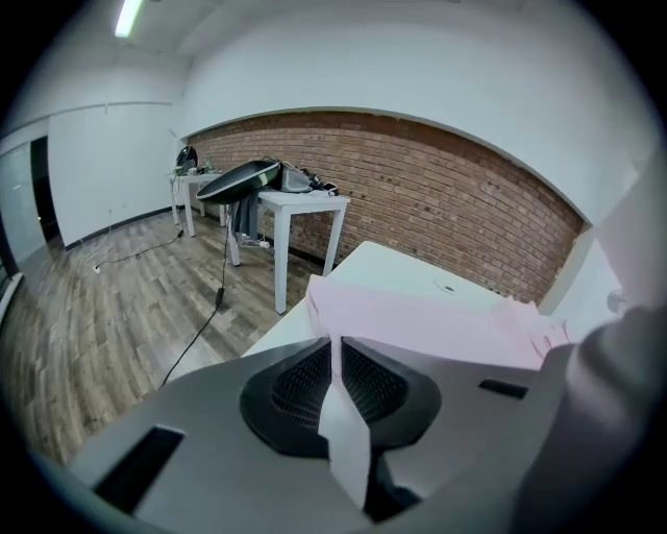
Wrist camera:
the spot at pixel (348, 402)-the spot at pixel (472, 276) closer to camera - the spot at pixel (348, 402)
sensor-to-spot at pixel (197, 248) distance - 1436 mm
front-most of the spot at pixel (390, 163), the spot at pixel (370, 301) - the spot at pixel (370, 301)
